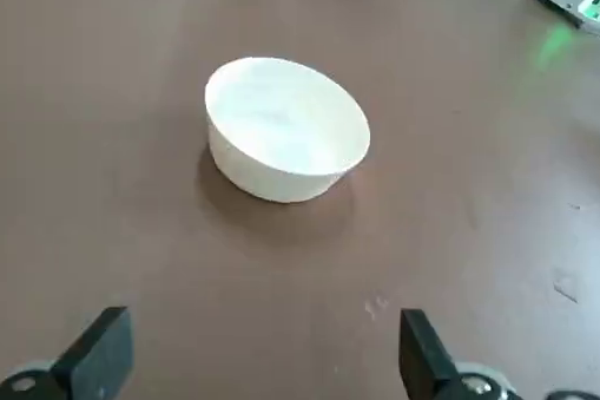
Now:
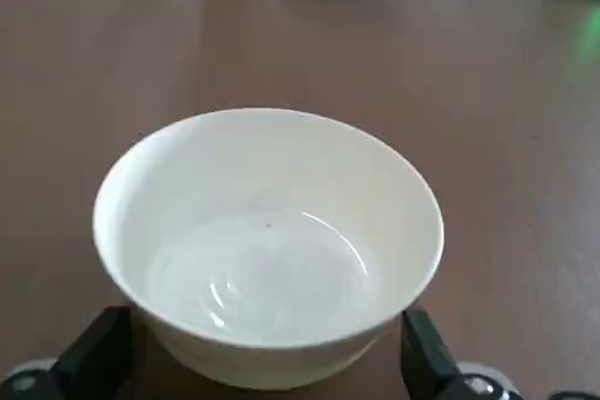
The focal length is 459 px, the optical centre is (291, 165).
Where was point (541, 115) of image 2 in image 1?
[468, 99]
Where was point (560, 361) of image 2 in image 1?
[414, 223]
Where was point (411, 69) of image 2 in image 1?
[391, 48]
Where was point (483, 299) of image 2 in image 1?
[386, 188]
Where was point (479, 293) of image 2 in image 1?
[385, 185]
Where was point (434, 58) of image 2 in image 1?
[410, 43]
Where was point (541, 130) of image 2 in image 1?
[463, 109]
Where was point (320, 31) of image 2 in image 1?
[332, 4]
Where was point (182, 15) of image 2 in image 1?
out of view
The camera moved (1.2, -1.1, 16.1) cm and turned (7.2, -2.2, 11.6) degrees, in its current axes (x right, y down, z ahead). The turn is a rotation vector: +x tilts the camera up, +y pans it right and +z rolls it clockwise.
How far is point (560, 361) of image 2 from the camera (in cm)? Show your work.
Same point in image 1: (414, 223)
Lens distortion: small
With the camera's turn undone = (414, 223) rotated by (-7.2, 2.2, -11.6) degrees = (451, 255)
Shift in x = 451 - 560 = -109 px
Pixels from centre = 451 - 291 = 160 px
Depth = (focal length · move right - pixels from centre · move ahead) / shift = (459 · 1.2 - 160 · 16.1) / (-109) = (550.8 - 2576) / (-109) = -2025.2 / (-109) = 18.6 cm
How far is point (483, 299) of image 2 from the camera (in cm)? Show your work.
Same point in image 1: (386, 188)
Lens distortion: small
With the camera's turn undone = (386, 188) rotated by (-7.2, 2.2, -11.6) degrees = (414, 225)
Shift in y = 225 - 299 = -74 px
Pixels from centre = 225 - 165 = 60 px
Depth = (focal length · move down - pixels from centre · move ahead) / shift = (459 · (-1.1) - 60 · 16.1) / (-74) = (-504.9 - 966) / (-74) = -1470.9 / (-74) = 19.9 cm
